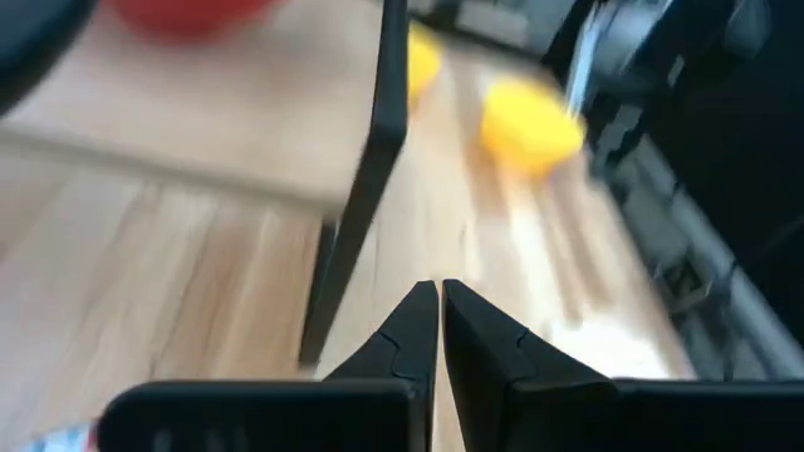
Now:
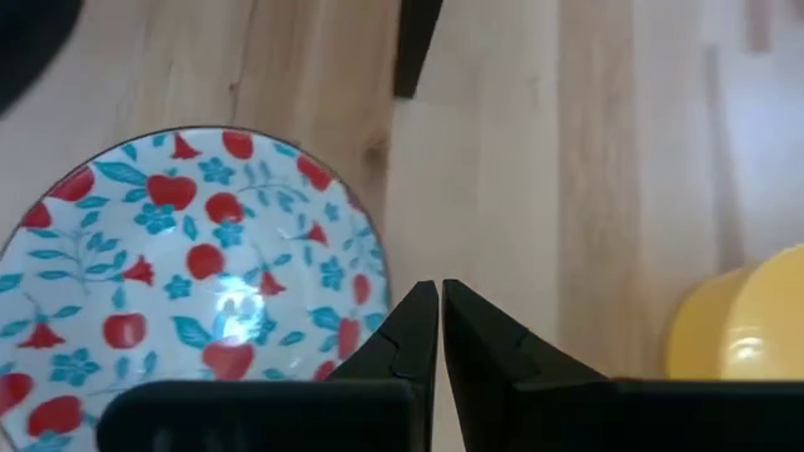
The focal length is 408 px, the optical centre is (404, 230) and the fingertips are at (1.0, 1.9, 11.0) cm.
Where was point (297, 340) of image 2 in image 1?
out of view
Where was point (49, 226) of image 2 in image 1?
out of view
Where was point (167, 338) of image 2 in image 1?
out of view
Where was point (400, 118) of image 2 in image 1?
[308, 374]
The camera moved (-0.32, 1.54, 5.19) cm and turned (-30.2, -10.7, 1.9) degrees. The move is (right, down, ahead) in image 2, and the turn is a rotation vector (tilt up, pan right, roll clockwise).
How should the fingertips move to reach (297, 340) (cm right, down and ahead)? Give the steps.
Same point in image 1: out of view, so can't triangulate
Depth by eye ≈ 15.8 cm
Right of the camera = (x − centre x) × depth ÷ focal length = (297 − 404) × 15.8 ÷ 408 = -4.1 cm
Down from the camera = (y − centre y) × depth ÷ focal length = (340 − 230) × 15.8 ÷ 408 = 4.3 cm
From the fingertips = (right, down, depth) − fingertips = (-4.1, 4.3, 15.8) − (1.0, 1.9, 11.0) = (-5.1, 2.4, 4.8) cm
If I closed now, would that point be between the fingertips? no
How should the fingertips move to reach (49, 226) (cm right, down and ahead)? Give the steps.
Same point in image 1: out of view, so can't triangulate
Depth by eye ≈ 12.7 cm
Right of the camera ≈ -11.2 cm
Down from the camera ≈ -0.1 cm
From the fingertips = (right, down, depth) − fingertips = (-11.2, -0.1, 12.7) − (1.0, 1.9, 11.0) = (-12.2, -2.0, 1.7) cm
If I closed now, would that point be between the fingertips? no
